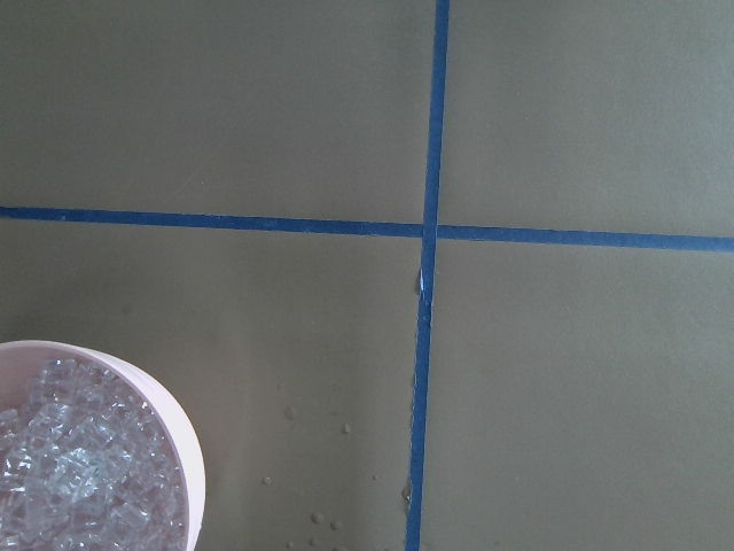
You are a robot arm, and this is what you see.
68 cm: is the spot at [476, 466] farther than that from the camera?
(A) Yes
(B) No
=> B
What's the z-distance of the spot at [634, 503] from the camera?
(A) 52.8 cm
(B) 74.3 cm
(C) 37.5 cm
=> C
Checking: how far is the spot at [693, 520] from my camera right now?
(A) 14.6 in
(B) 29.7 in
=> A
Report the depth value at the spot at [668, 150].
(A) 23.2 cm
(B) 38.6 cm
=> B
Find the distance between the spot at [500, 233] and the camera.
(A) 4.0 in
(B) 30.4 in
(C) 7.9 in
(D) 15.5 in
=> D
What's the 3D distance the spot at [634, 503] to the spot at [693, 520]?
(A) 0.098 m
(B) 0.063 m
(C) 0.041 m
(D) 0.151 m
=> C
